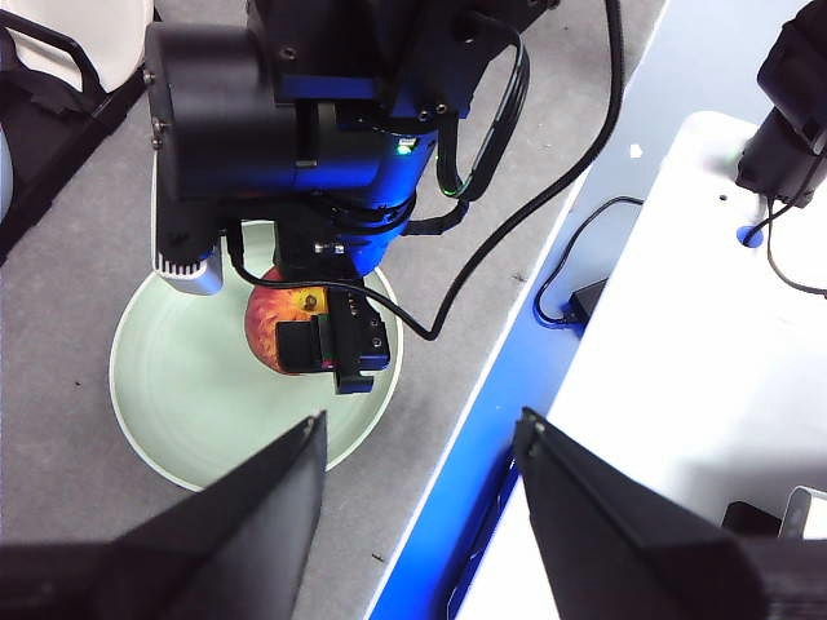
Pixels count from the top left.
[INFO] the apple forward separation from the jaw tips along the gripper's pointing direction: 220mm.
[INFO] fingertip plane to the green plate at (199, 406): 246mm.
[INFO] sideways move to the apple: Left 92mm.
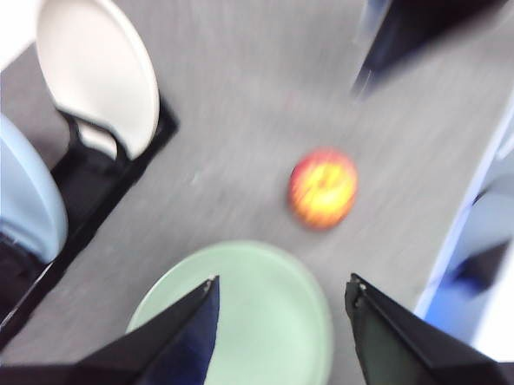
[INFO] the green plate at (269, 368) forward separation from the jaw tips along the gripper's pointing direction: 186mm.
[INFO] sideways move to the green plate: Left 14mm.
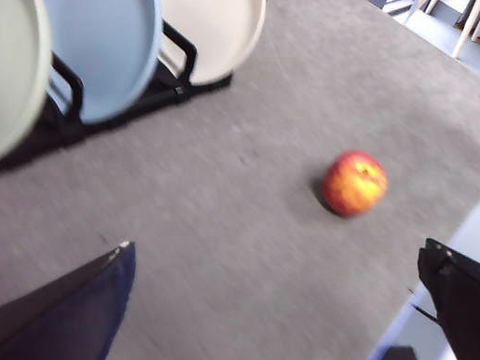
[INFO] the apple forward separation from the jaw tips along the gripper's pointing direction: 338mm.
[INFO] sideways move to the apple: Right 86mm.
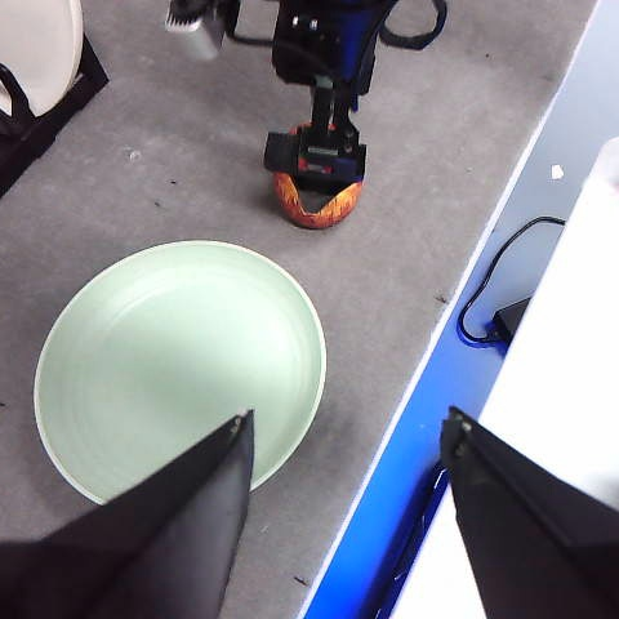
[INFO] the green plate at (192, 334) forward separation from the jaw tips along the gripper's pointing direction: 293mm.
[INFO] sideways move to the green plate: Left 119mm.
